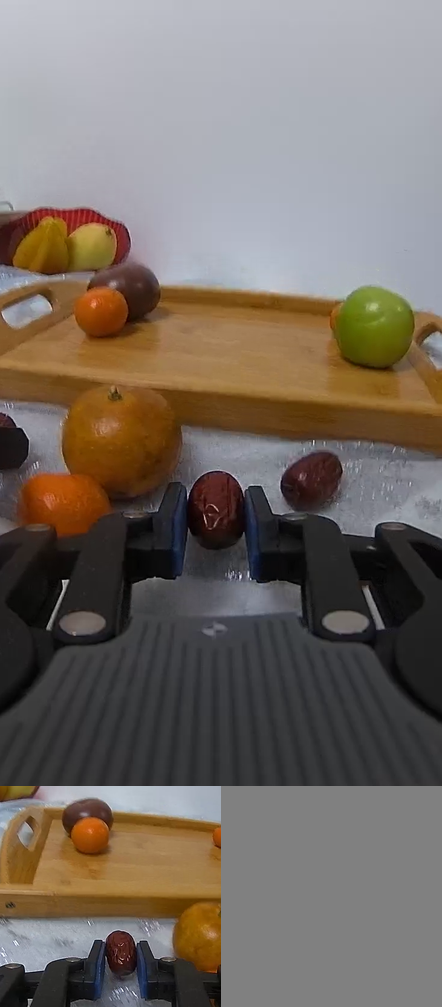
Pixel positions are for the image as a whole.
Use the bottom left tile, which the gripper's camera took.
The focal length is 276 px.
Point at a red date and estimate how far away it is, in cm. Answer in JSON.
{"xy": [120, 953], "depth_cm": 14.1}
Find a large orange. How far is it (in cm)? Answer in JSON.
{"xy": [210, 940], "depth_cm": 16.6}
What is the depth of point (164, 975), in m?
0.105
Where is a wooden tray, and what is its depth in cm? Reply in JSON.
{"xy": [160, 869], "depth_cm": 29.7}
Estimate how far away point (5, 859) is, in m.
0.218
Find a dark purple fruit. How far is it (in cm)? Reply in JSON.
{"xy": [87, 812], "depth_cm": 32.9}
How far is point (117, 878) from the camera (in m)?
0.265
